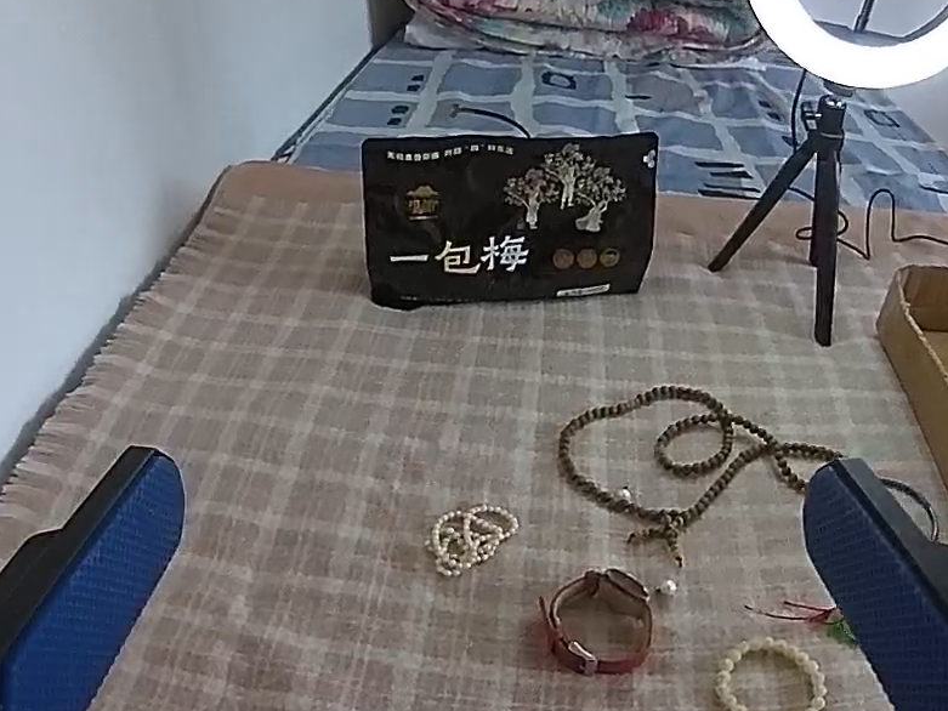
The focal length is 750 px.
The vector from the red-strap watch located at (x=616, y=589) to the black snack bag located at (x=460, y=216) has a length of 31.7 centimetres.
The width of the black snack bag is 13.8 centimetres.
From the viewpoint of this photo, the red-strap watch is 37.0 centimetres away.
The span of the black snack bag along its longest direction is 23.5 centimetres.
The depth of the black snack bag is 59.2 centimetres.
